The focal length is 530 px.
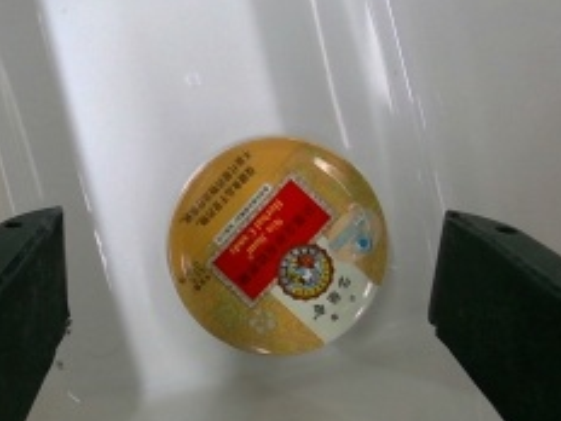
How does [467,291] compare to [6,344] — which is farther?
[467,291]

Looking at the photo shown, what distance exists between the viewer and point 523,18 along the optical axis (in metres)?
0.21

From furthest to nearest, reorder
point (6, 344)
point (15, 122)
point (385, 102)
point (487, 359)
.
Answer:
point (385, 102) > point (15, 122) > point (487, 359) > point (6, 344)

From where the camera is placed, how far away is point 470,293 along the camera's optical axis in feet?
0.32

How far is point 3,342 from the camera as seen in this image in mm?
68

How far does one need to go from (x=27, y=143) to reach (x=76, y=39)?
0.04m

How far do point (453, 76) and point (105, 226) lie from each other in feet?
0.46

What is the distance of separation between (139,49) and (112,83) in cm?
1.6

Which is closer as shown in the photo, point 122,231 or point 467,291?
point 467,291

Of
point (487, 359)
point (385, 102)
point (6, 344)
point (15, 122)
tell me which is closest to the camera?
point (6, 344)

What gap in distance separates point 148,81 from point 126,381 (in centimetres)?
11.3

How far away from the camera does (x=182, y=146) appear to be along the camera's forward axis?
0.624ft

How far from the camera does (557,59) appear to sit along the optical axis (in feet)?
0.69

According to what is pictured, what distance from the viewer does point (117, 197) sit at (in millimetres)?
188

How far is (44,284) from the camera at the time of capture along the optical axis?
0.08 m

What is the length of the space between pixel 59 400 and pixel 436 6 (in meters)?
0.20

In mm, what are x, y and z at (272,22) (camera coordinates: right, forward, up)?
(-4, 192, 69)

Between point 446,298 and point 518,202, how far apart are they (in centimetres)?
12.4

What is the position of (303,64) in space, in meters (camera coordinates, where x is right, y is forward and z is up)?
(0.008, 0.195, 0.054)

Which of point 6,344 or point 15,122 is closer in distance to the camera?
point 6,344

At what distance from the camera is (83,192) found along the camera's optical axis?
0.609 feet

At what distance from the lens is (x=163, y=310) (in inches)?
7.58

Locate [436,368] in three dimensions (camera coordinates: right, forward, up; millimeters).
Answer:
(58, 212, -60)
